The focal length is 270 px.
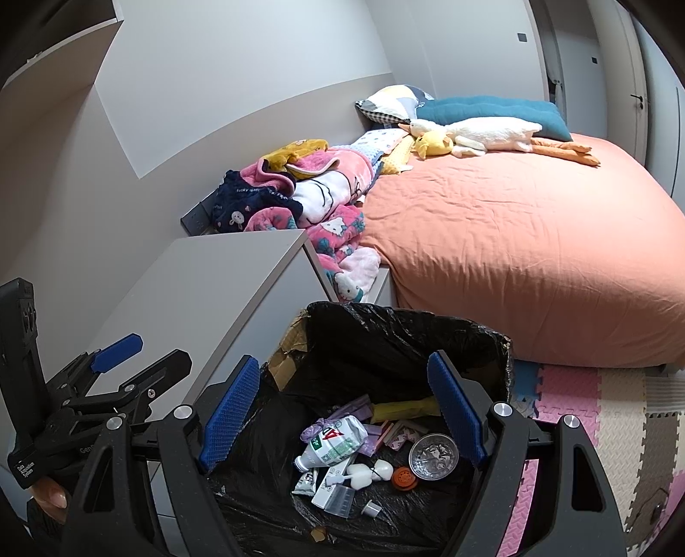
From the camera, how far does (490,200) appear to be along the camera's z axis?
81.2 centimetres

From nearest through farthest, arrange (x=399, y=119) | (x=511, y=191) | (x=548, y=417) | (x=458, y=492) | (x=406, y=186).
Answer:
(x=458, y=492)
(x=548, y=417)
(x=511, y=191)
(x=406, y=186)
(x=399, y=119)

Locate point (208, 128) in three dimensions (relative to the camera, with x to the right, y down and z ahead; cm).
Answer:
(-44.1, -49.8, 68.8)

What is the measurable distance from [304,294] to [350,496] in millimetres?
358

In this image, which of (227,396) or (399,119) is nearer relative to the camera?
(227,396)

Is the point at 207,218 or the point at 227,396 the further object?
the point at 207,218

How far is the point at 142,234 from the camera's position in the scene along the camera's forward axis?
0.569 m

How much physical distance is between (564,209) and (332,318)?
2.890 feet

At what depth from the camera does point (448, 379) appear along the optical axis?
9.1 cm

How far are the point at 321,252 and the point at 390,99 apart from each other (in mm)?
1443

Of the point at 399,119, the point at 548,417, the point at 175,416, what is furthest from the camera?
the point at 399,119

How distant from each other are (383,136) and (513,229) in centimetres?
102.2

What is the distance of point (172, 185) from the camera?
0.624m

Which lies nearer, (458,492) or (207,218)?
(458,492)

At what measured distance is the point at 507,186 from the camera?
2.775 feet

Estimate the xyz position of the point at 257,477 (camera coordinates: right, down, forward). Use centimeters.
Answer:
(-13.4, 30.9, 31.0)

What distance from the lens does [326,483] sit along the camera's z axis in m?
0.353

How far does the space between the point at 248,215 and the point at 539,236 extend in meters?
0.844

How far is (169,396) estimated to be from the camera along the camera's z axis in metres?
0.249

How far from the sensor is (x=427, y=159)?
1199 millimetres

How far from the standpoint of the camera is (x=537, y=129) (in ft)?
3.105

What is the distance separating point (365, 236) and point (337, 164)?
282 mm

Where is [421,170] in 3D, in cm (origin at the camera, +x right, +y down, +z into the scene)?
(36.2, -50.0, 111.6)
